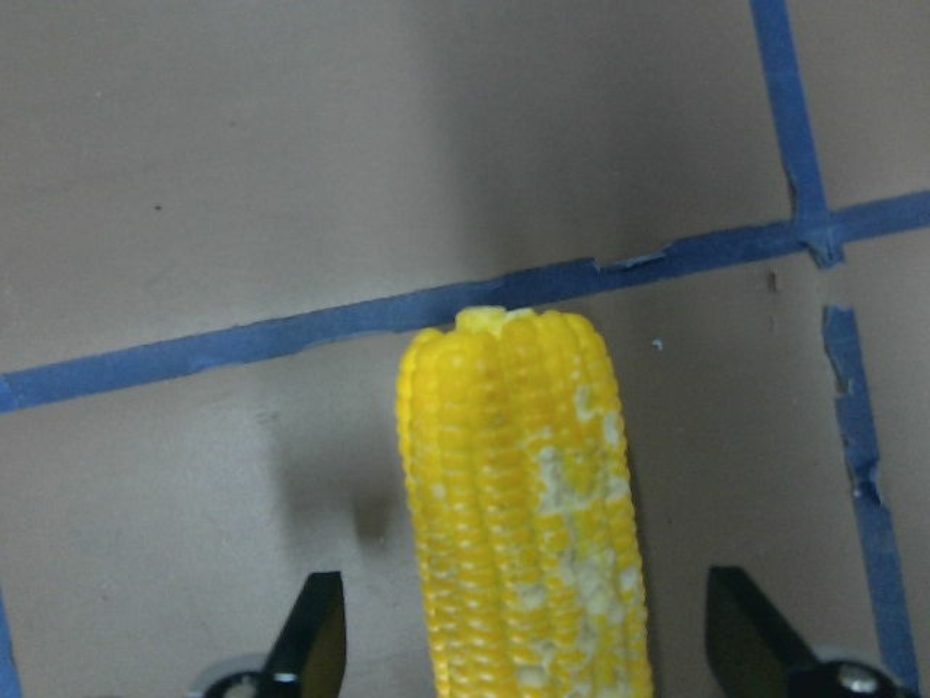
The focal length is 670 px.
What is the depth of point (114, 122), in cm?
17.5
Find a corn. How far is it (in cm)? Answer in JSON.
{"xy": [512, 422], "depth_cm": 13.8}
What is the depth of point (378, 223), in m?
0.179
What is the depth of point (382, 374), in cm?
17.9
